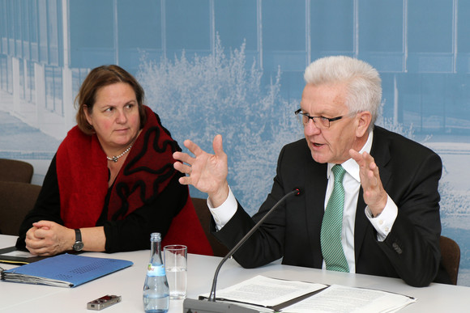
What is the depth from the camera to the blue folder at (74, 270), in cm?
402.2
